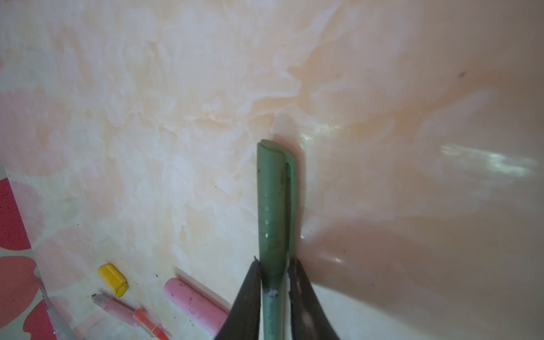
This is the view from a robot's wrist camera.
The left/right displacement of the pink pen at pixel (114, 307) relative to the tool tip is nineteen centimetres left.
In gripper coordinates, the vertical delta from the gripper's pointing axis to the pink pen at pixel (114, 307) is sixteen centimetres down.
